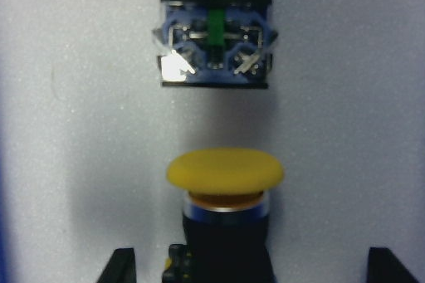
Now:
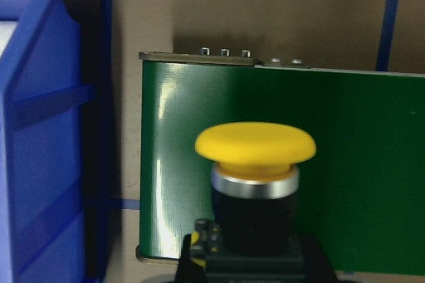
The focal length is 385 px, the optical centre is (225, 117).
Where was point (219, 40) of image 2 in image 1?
out of view
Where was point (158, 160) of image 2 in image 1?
out of view
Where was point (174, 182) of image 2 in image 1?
out of view
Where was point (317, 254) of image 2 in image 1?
on the gripper
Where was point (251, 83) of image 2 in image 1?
out of view
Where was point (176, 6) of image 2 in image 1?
out of view
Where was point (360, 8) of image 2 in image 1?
out of view
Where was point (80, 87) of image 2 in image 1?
out of view
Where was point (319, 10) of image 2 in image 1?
out of view
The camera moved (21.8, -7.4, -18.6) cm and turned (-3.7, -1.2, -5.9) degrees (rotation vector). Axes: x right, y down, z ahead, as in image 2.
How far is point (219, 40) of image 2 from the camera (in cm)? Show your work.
Same point in image 1: out of view, so can't triangulate
Estimated depth ≈ 33.0 cm
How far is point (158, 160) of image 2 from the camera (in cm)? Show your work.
Same point in image 1: out of view, so can't triangulate
Estimated depth ≈ 28.1 cm
